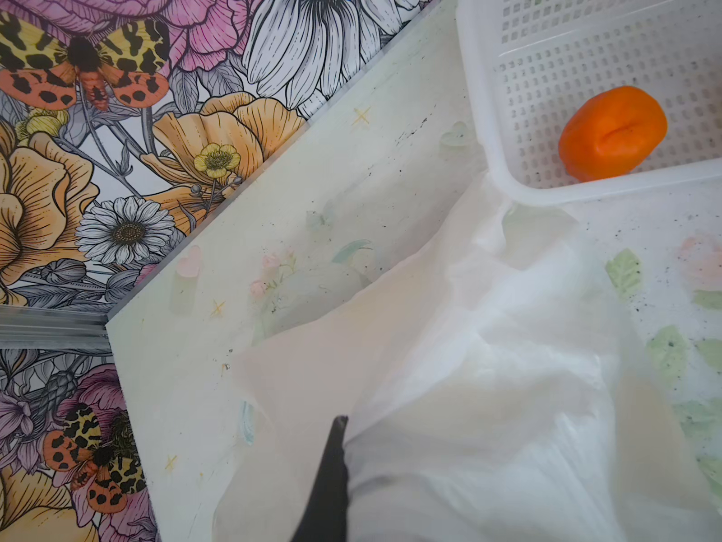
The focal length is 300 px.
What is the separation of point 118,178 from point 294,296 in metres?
0.27

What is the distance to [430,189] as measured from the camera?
1.225 ft

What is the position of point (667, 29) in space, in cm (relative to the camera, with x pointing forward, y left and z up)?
(32.4, -32.2, 23.7)

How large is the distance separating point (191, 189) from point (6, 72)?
0.696ft

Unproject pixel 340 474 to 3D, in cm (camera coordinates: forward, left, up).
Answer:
(7.1, 0.5, -4.3)

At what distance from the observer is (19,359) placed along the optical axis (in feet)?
1.37

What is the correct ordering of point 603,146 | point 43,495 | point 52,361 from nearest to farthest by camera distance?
point 603,146 < point 43,495 < point 52,361

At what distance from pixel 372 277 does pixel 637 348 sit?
0.844 feet

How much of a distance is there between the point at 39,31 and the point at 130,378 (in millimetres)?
414

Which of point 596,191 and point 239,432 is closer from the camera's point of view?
point 596,191

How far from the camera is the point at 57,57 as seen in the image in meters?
0.27

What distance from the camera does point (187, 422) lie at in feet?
1.36

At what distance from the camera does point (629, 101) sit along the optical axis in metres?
0.26

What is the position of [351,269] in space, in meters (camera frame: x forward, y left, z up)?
(0.385, 0.013, 0.002)

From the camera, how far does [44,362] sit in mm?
441

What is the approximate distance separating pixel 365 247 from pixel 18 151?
38.2 cm

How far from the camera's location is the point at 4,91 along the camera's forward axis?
0.867ft

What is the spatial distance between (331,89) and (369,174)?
165 millimetres

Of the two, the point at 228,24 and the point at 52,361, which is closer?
the point at 228,24

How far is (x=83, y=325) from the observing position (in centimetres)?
49.5

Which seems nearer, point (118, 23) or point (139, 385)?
point (118, 23)

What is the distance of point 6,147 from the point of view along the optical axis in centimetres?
29.3

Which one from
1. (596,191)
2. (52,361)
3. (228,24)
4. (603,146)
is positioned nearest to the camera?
(596,191)
